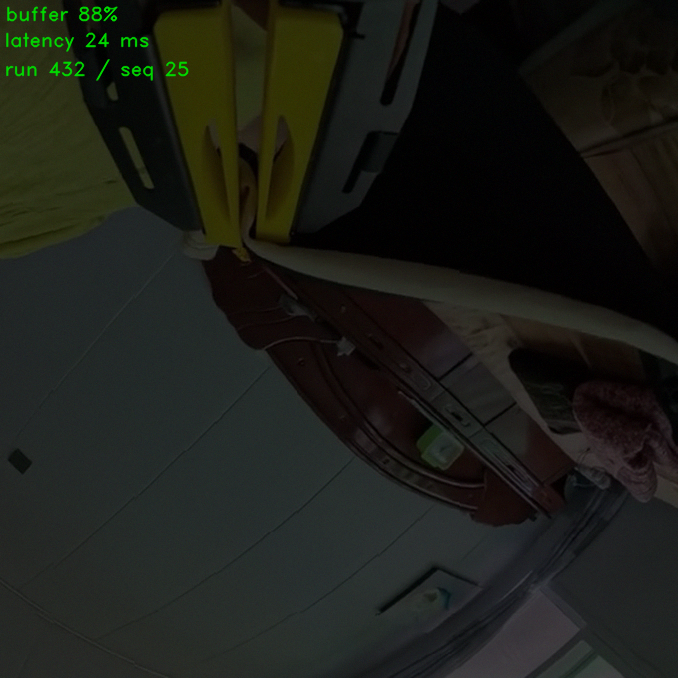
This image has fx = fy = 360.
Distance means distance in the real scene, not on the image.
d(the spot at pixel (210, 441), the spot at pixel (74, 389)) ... 64 cm
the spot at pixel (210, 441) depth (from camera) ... 150 cm
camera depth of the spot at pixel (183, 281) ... 132 cm
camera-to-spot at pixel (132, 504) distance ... 148 cm
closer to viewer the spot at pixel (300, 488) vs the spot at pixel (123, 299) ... the spot at pixel (123, 299)
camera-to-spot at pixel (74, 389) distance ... 130 cm
